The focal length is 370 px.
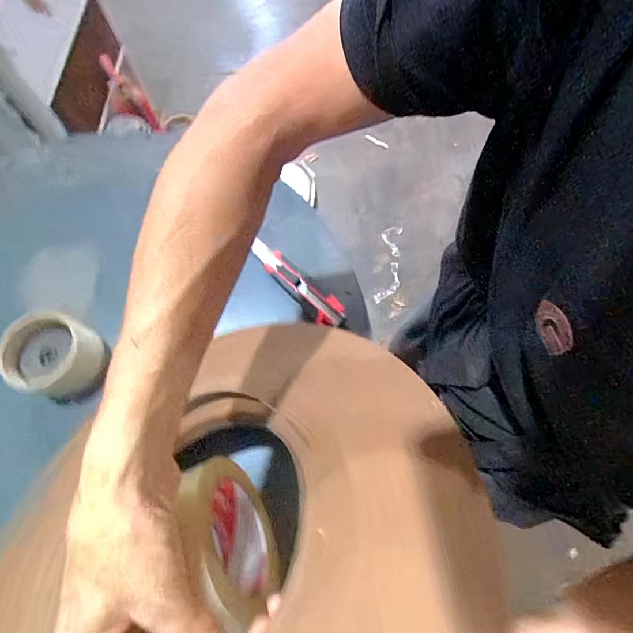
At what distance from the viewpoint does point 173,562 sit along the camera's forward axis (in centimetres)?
19.1

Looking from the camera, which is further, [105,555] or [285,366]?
[285,366]

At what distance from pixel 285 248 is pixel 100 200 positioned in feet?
3.917

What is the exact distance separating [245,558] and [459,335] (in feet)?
1.048

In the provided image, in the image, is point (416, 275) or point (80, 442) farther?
point (416, 275)

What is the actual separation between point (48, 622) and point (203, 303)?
11.37 inches

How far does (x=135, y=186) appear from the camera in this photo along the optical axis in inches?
22.21

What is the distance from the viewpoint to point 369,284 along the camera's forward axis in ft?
5.078

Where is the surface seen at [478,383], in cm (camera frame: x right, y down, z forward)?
(17.9, 7.4, 40.4)

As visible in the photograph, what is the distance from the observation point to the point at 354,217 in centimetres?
171.1

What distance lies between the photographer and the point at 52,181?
524 millimetres

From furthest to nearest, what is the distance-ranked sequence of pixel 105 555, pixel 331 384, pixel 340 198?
pixel 340 198, pixel 331 384, pixel 105 555

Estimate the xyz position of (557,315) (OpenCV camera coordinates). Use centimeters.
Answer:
(13.8, -0.1, 20.9)

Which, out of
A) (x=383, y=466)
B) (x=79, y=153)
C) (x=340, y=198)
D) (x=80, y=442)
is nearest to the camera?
(x=383, y=466)

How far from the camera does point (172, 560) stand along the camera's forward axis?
19.1cm

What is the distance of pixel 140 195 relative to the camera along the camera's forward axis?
56.2 centimetres

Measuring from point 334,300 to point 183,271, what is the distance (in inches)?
10.74

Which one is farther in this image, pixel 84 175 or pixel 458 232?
pixel 84 175

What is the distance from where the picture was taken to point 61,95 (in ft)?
4.088

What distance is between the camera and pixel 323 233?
5.675ft

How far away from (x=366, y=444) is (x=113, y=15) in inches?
65.97

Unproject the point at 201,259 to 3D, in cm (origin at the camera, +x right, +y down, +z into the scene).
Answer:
(-6.4, -3.2, 20.4)

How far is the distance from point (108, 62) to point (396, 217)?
127.1 cm
